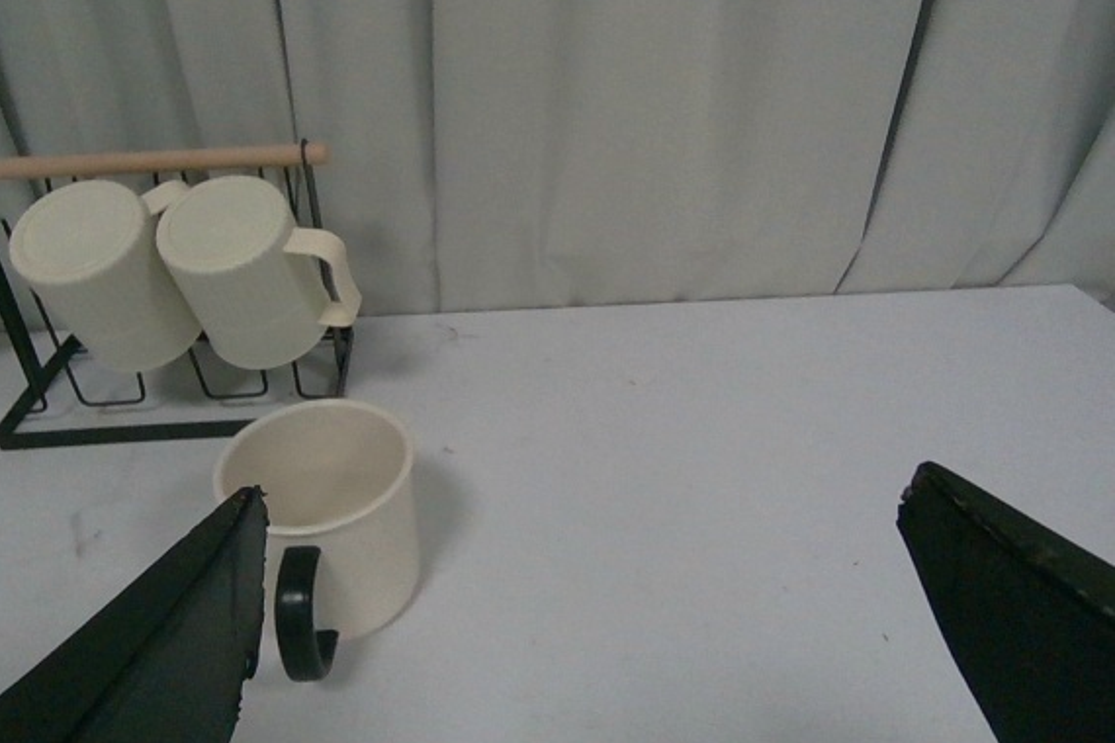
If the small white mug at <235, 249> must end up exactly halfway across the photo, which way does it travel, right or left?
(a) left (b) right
(b) right

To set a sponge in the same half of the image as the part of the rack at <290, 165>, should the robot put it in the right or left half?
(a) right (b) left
(b) left

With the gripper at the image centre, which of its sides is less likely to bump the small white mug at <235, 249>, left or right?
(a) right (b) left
(a) right

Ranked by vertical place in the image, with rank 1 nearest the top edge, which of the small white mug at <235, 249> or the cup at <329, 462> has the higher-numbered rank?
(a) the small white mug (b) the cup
(b) the cup

